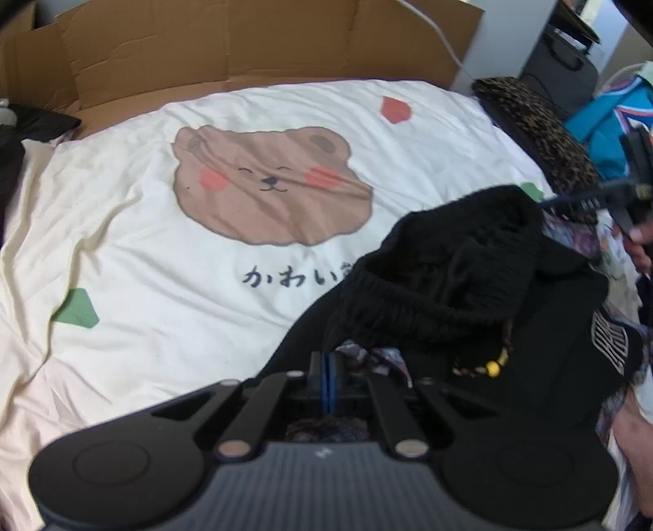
<question>I'm trying to figure out if the spot at pixel 86,200 or the spot at pixel 334,89 is closer to the camera. Which?</question>
<answer>The spot at pixel 86,200</answer>
<question>Depth-wise, which is further back, the spot at pixel 203,305 or the spot at pixel 209,438?</question>
<answer>The spot at pixel 203,305</answer>
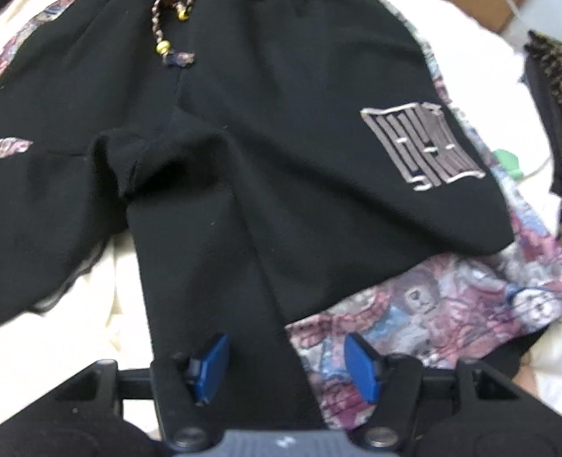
<question>Depth-wise, which is further back, the spot at pixel 472,51 or the spot at pixel 422,220?</question>
<answer>The spot at pixel 472,51</answer>
